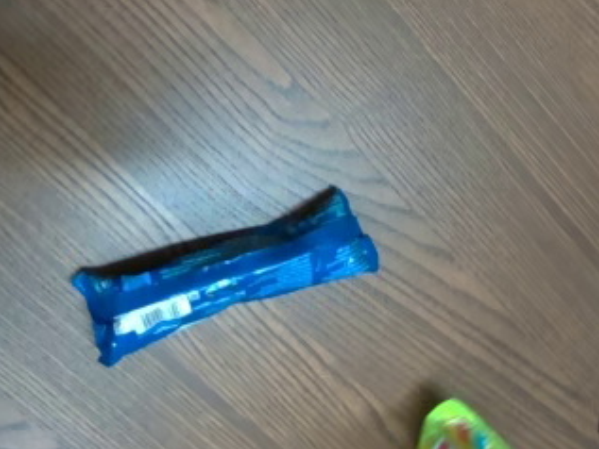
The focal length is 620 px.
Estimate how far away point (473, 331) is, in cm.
48.3
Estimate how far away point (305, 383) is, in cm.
44.7
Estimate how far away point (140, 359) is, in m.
0.412
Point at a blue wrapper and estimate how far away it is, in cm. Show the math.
Pixel: (308, 249)
Edge pixels: (93, 318), (357, 224)
Apparent size = sqrt((357 - 93)^2 + (318 - 224)^2) = 280 px
Actual size: about 18.0 cm
Distance from the camera = focal length * actual size / apparent size = 620 * 18.0 / 280 = 39.9 cm
